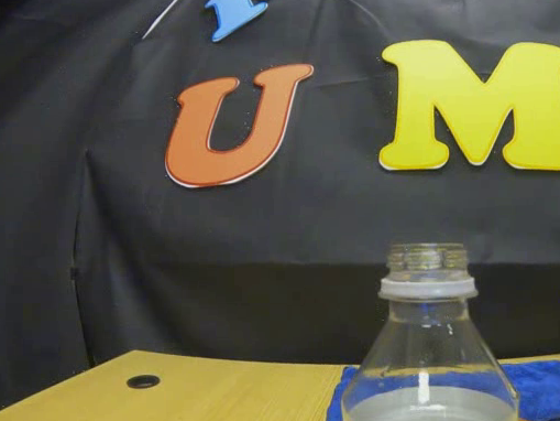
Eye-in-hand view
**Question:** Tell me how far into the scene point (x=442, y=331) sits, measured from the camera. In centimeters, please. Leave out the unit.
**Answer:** 9.1

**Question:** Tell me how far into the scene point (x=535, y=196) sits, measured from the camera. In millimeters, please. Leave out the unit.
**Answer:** 429

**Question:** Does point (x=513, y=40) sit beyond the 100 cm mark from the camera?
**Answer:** Nope

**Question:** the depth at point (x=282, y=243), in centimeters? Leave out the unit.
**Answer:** 53.7

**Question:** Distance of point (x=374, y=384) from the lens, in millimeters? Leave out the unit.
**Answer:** 93

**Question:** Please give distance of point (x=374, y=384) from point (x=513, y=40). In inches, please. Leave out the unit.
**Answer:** 27.6

